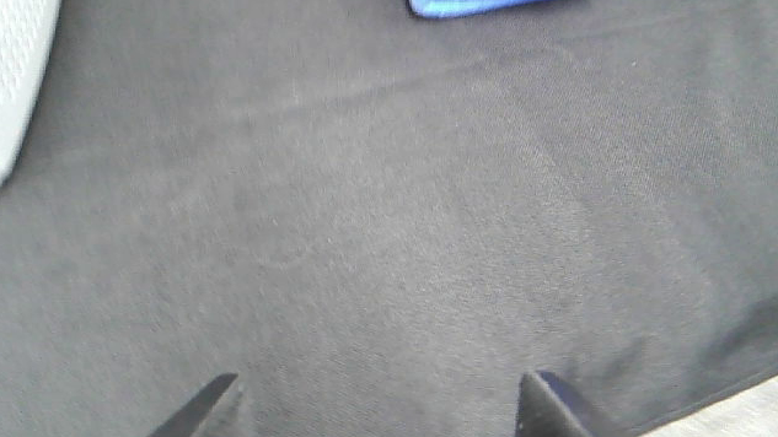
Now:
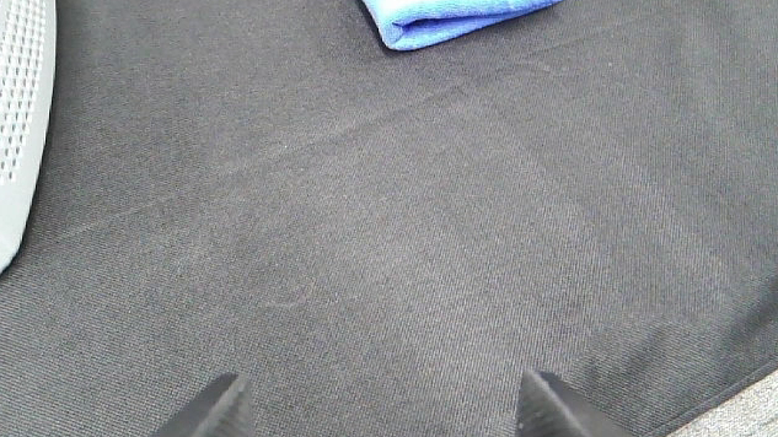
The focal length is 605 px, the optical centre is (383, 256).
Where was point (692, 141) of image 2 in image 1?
[702, 156]
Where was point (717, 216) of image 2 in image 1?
[713, 235]
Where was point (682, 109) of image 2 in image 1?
[697, 122]
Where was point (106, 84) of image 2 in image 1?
[116, 3]
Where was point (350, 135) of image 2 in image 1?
[365, 98]
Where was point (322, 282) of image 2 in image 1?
[318, 247]
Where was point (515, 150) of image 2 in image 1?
[528, 139]
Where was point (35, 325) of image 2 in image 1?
[20, 250]
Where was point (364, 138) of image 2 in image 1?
[378, 103]
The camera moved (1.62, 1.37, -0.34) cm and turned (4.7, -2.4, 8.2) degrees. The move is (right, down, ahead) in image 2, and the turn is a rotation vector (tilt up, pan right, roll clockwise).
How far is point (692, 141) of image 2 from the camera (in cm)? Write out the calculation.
Same point in image 1: (702, 156)
Lens distortion: small
With the camera's turn undone = (702, 156) rotated by (-4.7, 2.4, -8.2) degrees = (716, 158)
Shift in x = 716 - 692 = 24 px
Pixels from centre = 716 - 383 = 333 px
Depth = (focal length * move right - pixels from centre * move ahead) / shift = (605 * 1.62 - 333 * (-0.34)) / 24 = (980.1 - (-113.22)) / 24 = 1093.32 / 24 = 45.6 cm
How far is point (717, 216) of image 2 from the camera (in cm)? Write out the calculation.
Same point in image 1: (713, 235)
Lens distortion: small
With the camera's turn undone = (713, 235) rotated by (-4.7, 2.4, -8.2) degrees = (743, 235)
Shift in x = 743 - 717 = 26 px
Pixels from centre = 743 - 383 = 360 px
Depth = (focal length * move right - pixels from centre * move ahead) / shift = (605 * 1.62 - 360 * (-0.34)) / 26 = (980.1 - (-122.4)) / 26 = 1102.5 / 26 = 42.4 cm
